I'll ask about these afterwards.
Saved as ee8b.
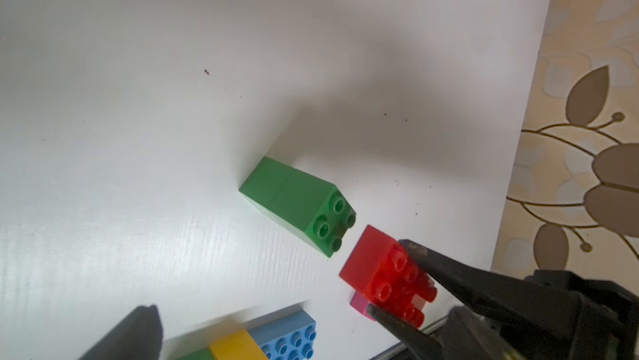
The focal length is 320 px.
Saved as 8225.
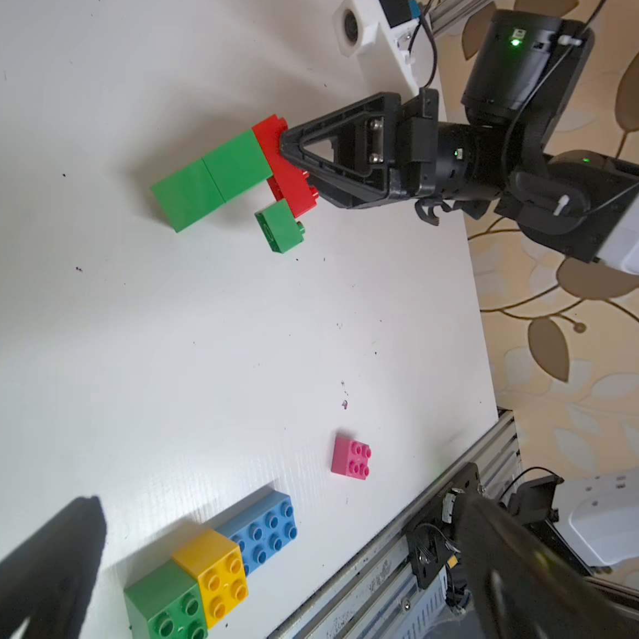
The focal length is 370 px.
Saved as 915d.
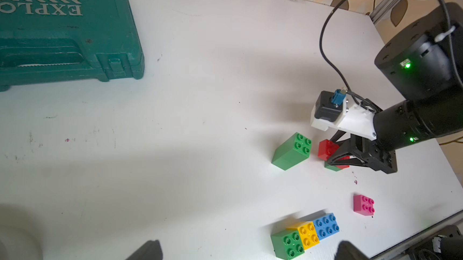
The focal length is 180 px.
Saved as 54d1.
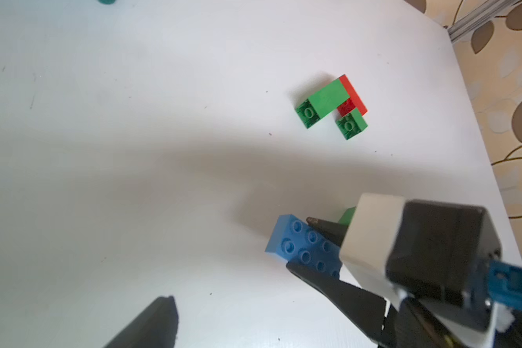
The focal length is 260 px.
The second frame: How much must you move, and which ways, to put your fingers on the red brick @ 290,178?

0.6 cm to the right, 4.6 cm up, 21.8 cm forward

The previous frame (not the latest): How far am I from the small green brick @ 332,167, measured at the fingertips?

33.1 cm

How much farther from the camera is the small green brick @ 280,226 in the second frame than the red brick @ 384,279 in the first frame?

8.6 cm

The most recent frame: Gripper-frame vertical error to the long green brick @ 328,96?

0.3 cm up

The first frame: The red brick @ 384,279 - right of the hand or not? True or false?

true

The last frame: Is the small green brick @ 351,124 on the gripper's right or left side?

right

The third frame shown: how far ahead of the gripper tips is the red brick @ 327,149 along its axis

25.9 cm

